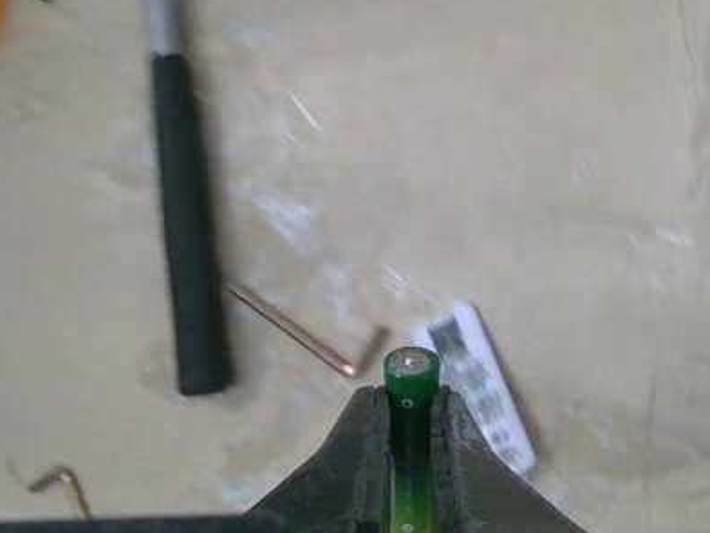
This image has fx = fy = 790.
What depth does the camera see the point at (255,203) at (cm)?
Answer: around 29.3 centimeters
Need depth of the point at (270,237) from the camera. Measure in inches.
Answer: around 11.4 inches
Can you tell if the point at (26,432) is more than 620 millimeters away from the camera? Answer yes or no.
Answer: no
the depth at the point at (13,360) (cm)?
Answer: around 34.4 centimeters
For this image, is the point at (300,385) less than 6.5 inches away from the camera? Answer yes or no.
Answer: no
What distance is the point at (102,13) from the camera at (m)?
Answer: around 0.334 meters
